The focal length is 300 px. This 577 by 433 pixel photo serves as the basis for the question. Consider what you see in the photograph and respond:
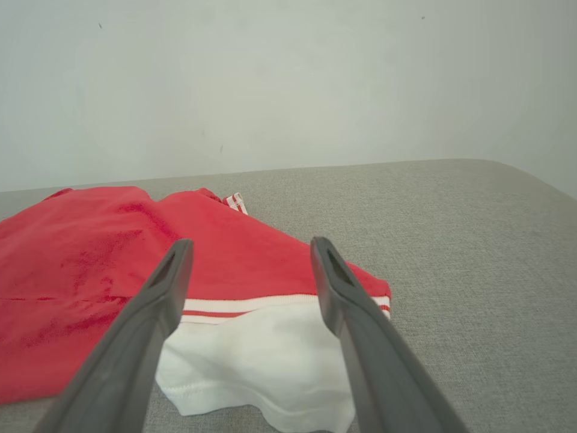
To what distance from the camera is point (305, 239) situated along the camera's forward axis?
0.950ft

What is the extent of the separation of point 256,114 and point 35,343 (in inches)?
20.83

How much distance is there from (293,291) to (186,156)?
1.758 feet

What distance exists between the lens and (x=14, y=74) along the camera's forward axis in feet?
1.832

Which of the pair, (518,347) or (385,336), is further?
(518,347)

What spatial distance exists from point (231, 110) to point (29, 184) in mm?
536

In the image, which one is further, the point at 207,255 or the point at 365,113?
the point at 365,113

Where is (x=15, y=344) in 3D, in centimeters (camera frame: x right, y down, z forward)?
(-19.3, 9.0, 18.1)

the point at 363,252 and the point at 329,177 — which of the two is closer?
the point at 363,252

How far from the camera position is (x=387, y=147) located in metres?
0.643

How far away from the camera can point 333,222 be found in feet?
1.038

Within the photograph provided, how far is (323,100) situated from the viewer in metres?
0.600

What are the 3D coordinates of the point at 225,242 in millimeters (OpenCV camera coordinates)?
(-51, 21, 237)

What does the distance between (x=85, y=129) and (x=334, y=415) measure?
71.4 centimetres

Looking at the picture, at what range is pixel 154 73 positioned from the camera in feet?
1.867

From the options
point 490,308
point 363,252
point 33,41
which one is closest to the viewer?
point 490,308

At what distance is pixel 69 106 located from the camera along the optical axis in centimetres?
59.0

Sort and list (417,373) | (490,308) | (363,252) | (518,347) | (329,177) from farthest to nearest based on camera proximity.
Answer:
1. (329,177)
2. (363,252)
3. (490,308)
4. (518,347)
5. (417,373)

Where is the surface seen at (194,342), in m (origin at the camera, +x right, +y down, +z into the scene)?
(-0.054, 0.073, 0.163)

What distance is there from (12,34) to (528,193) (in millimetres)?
896

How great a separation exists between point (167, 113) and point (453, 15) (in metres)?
0.548

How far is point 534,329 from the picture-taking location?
0.204 m

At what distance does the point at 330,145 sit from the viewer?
64.0 centimetres
